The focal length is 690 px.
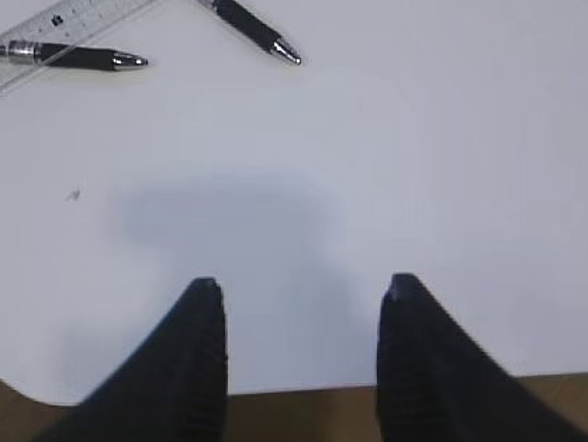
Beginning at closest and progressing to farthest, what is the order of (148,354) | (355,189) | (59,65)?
(148,354) → (355,189) → (59,65)

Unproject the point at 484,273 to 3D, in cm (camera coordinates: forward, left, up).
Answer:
(31.4, -8.6, -2.3)

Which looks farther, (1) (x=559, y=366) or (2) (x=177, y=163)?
(2) (x=177, y=163)

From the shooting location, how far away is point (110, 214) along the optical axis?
1.100ft

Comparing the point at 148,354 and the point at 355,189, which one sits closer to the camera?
the point at 148,354

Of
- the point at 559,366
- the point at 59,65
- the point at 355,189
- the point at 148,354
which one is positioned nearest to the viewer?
the point at 148,354

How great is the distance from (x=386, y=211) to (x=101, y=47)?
0.173 metres

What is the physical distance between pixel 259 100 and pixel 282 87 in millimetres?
13

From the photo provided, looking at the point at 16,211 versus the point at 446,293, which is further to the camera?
the point at 16,211

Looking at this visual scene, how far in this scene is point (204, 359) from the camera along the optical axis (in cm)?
9.9

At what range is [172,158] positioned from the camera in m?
0.341

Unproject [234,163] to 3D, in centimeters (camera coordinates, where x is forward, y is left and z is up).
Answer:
(33.7, 2.9, 2.8)

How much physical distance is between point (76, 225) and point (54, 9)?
0.384 feet

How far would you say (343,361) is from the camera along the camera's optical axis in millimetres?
309

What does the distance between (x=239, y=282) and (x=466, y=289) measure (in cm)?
10.2

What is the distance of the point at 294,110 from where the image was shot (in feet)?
1.124

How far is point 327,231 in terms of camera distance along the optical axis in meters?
0.325

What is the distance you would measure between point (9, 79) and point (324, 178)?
167 mm

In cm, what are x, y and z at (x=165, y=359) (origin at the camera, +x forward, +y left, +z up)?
(9.1, 1.6, -1.7)

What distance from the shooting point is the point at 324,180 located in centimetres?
33.1

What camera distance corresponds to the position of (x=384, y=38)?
350mm

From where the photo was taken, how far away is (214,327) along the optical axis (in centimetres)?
10.5

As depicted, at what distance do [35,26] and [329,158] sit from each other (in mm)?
169
